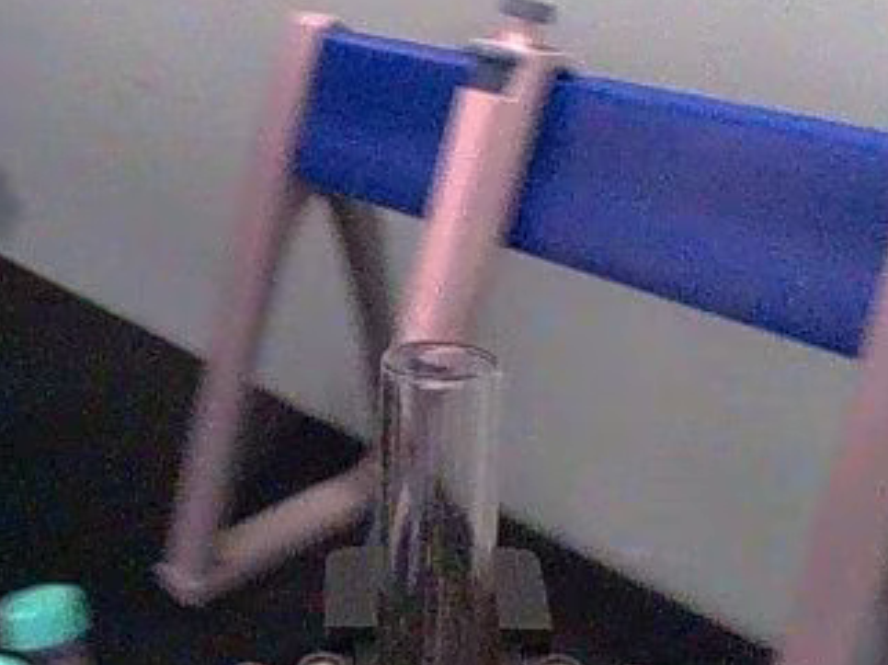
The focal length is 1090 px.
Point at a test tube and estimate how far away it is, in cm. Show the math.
Location: (439, 387)
Opposite edges: (384, 571), (492, 571)
Span in the image = 492 - 384 = 108 px
Real span ≈ 1.4 cm
Distance = focal length × real span / span in the image = 1090 × 1.4 / 108 = 14.1 cm
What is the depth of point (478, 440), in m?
0.138
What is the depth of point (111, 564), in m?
0.543
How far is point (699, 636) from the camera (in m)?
0.507
